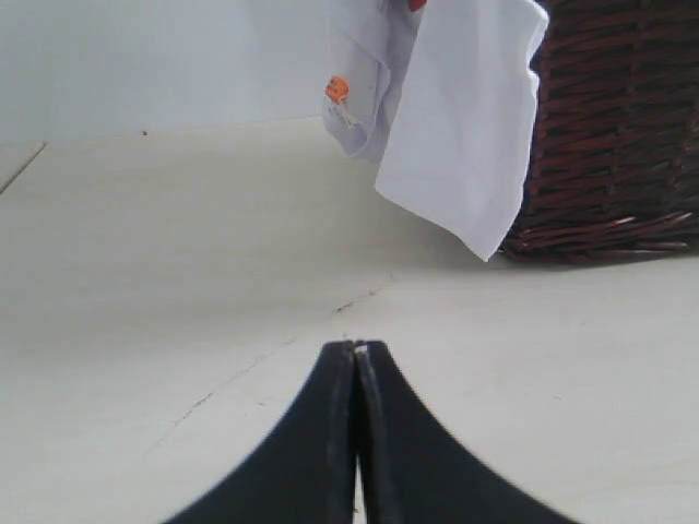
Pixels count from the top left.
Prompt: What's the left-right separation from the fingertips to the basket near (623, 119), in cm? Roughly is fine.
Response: Just about 17cm to the right.

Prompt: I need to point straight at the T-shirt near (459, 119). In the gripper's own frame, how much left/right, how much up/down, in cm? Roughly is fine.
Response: Move the gripper 6cm to the right and 3cm up.

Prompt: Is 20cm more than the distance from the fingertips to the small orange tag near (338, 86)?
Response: No.

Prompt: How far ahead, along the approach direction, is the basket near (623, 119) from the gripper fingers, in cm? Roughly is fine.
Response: Approximately 23cm.

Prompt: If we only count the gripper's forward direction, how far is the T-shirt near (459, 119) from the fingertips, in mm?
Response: About 214mm along the axis.

